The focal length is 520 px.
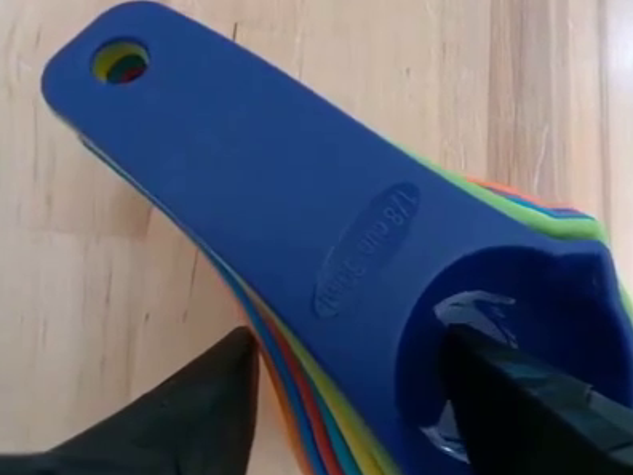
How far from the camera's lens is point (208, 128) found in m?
0.08

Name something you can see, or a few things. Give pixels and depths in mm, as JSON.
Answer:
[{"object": "dark blue cup", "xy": [328, 253], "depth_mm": 79}]

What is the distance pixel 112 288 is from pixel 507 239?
0.10 metres

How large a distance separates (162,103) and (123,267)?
71 millimetres

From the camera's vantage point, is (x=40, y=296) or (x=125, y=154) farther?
(x=40, y=296)

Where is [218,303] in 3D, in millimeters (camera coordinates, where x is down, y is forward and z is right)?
(19, 147, -28)

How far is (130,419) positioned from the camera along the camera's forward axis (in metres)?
0.06

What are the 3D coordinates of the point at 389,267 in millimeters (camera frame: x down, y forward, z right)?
(5, 80, 11)

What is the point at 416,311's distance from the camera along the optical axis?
0.08 metres

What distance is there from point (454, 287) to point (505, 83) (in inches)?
4.73

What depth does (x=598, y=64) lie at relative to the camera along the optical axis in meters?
0.20

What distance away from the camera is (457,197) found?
0.279ft

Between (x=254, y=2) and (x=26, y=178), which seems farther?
(x=254, y=2)

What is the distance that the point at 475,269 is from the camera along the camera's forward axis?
0.09 m

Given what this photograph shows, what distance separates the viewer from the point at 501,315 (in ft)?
0.33

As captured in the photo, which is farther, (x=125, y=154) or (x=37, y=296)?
(x=37, y=296)

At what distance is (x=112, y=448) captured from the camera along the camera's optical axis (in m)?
0.06

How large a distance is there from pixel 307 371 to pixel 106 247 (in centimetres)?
8.3
